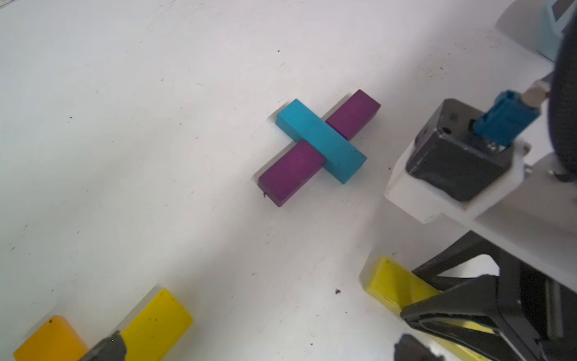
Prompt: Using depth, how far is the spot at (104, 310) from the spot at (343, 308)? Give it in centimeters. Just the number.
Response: 17.9

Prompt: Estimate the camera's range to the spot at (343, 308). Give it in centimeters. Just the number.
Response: 21.7

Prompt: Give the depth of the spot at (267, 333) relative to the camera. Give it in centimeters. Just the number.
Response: 19.9

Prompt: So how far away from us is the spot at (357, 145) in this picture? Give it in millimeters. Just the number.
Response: 291

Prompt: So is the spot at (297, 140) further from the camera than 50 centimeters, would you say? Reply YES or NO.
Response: NO

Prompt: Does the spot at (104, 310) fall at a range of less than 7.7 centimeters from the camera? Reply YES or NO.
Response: NO

